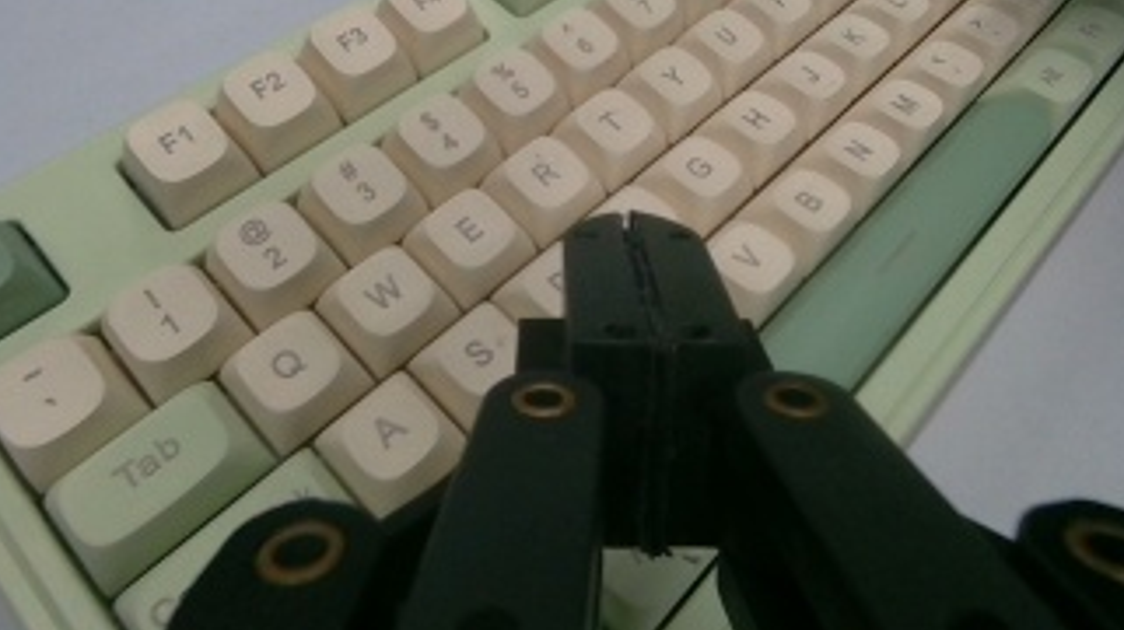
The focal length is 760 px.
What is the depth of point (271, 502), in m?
0.109
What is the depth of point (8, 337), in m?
0.121
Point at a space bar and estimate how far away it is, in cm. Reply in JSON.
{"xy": [831, 330], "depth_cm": 13.2}
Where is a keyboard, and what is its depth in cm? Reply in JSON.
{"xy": [779, 47], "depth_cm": 17.4}
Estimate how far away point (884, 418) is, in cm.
12.9
